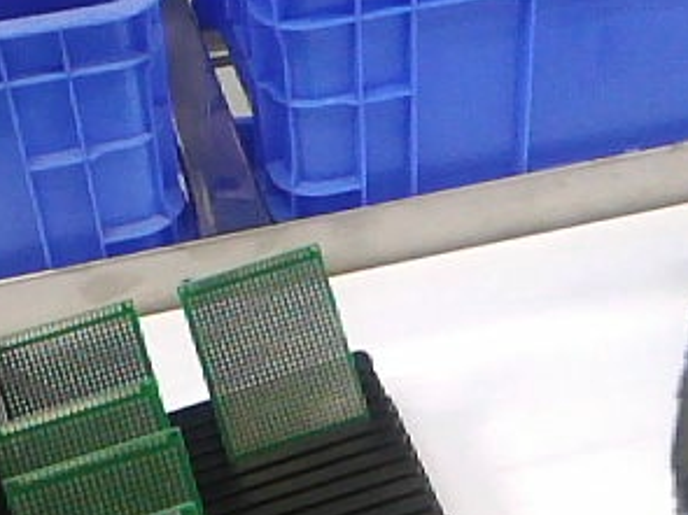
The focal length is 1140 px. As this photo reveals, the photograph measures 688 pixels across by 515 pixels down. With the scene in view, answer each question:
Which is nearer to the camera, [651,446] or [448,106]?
[651,446]

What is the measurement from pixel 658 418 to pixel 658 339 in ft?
0.188

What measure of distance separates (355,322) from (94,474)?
0.763ft

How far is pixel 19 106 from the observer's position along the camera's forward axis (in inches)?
20.79

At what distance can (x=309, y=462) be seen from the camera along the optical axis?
459 millimetres

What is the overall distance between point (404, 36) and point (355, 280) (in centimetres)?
13.8

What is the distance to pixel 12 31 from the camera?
0.497m

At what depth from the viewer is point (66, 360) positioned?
45.1 cm

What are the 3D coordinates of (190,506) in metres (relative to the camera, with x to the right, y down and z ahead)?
(-0.046, 0.074, 0.353)

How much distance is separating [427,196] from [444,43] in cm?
9.0

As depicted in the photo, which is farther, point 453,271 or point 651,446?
point 453,271

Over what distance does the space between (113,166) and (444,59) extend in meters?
0.177

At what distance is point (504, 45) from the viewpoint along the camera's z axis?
58.8cm

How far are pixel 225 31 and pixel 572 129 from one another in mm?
235

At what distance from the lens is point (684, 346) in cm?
55.8

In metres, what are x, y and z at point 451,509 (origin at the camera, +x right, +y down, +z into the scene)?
(0.043, 0.100, 0.481)

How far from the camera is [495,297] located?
1.977 ft

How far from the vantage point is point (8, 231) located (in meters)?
0.575

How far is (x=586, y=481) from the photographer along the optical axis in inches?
19.26

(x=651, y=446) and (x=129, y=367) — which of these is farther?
(x=651, y=446)

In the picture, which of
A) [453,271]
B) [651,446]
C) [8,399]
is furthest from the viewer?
[453,271]

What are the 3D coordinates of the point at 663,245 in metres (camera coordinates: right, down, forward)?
(0.171, -0.007, 0.630)

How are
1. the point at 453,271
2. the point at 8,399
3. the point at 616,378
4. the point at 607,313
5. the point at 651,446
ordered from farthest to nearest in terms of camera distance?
the point at 453,271 → the point at 607,313 → the point at 616,378 → the point at 651,446 → the point at 8,399
